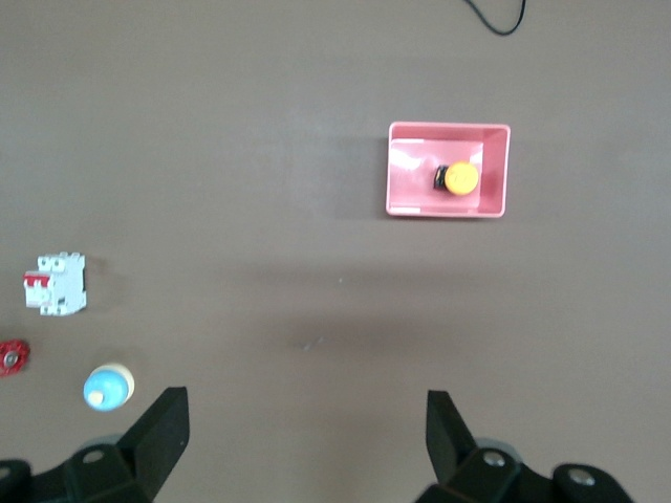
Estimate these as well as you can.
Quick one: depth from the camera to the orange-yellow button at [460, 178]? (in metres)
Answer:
around 0.479 meters
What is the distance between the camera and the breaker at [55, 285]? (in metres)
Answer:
around 0.523 meters
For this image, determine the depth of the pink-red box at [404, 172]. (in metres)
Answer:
around 0.555 meters
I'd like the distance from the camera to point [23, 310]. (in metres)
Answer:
around 0.588 meters
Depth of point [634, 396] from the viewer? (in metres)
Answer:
around 0.594 meters
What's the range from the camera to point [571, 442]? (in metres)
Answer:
around 0.604 meters
